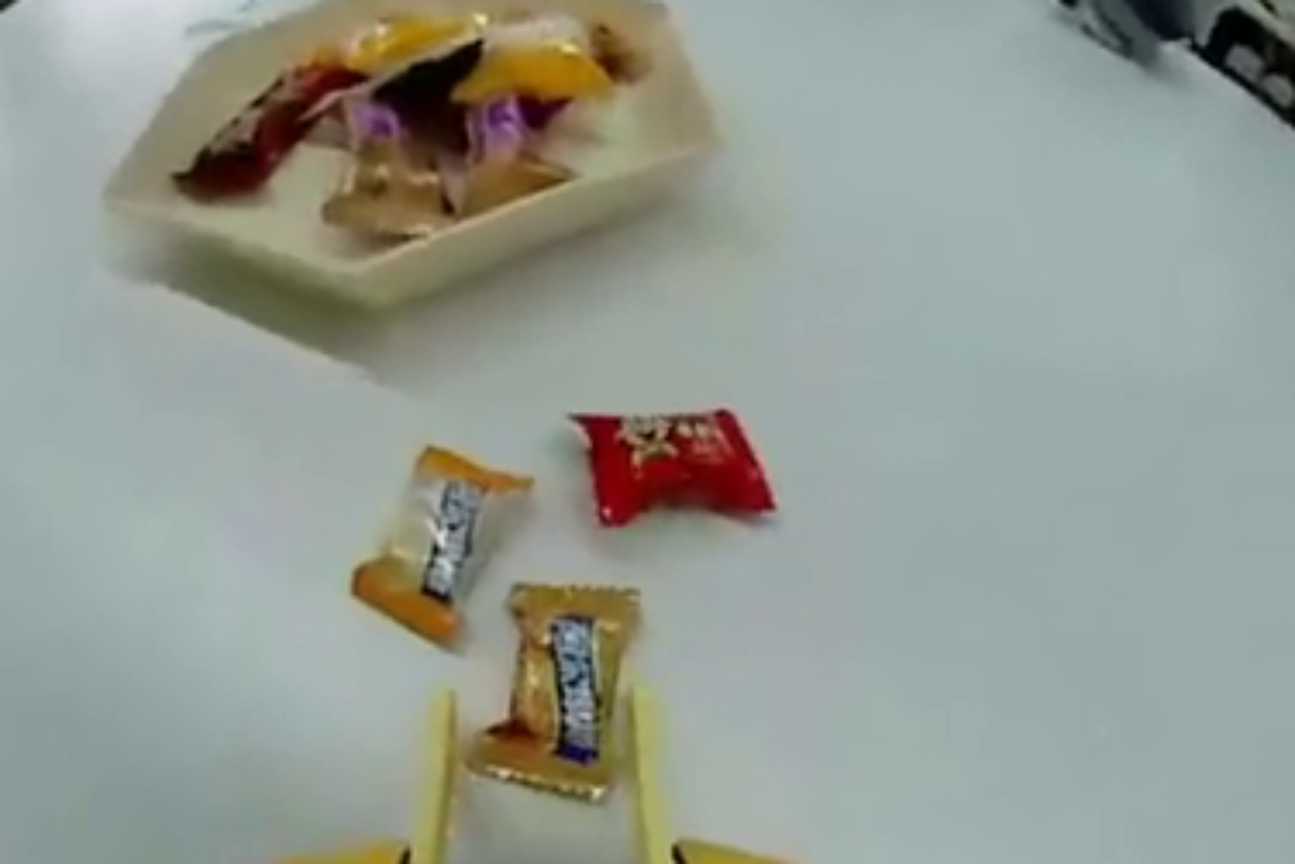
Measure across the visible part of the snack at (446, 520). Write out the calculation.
Actual size ≈ 3.8 cm
Edges: (398, 620), (474, 465)
Size in the image = sqrt((474 - 398)^2 + (620 - 465)^2) = 173 px
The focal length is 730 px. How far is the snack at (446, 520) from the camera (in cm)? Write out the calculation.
Depth = focal length * actual size / size in the image = 730 * 3.8 / 173 = 16.0 cm
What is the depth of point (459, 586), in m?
0.15
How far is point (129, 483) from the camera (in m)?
0.17
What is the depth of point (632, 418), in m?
0.16
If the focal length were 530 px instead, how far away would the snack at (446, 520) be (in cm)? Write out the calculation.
Depth = focal length * actual size / size in the image = 530 * 3.8 / 173 = 11.6 cm
